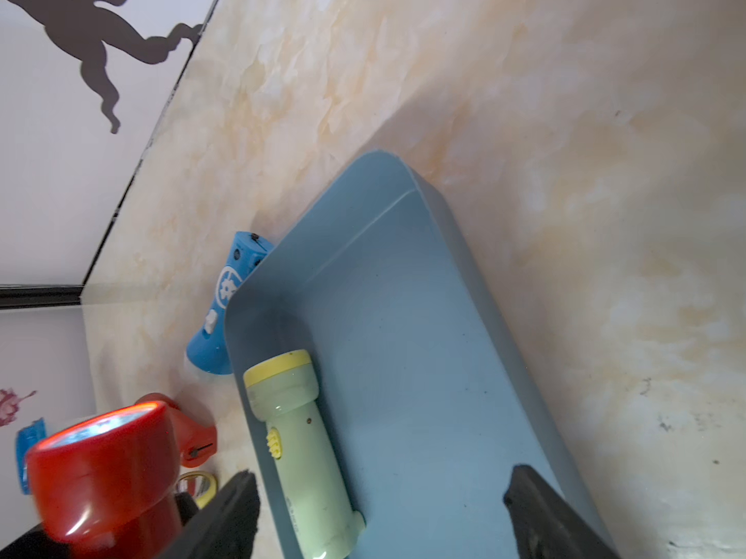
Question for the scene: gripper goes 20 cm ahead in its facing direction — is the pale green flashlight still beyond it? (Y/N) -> N
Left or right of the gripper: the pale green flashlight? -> left
